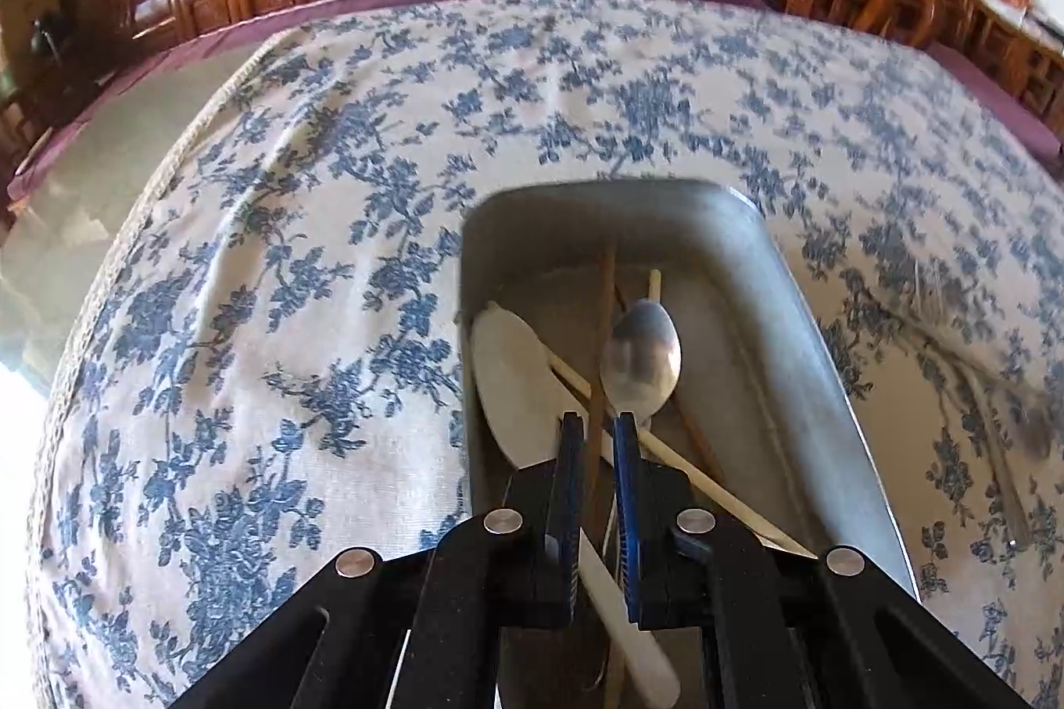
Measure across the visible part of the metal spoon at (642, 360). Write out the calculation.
Actual size ≈ 3.0 cm
Endpoints: (605, 343), (678, 376)
Size in the image = √((678 - 605)² + (376 - 343)²) = 80 px
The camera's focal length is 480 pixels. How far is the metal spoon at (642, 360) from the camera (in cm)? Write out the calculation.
Distance = focal length × actual size / size in the image = 480 × 3.0 / 80 = 18.0 cm
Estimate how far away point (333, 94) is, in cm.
33.4
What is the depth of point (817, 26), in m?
0.550
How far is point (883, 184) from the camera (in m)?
0.313
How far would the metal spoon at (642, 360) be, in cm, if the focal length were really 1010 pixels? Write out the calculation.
Distance = focal length × actual size / size in the image = 1010 × 3.0 / 80 = 37.9 cm
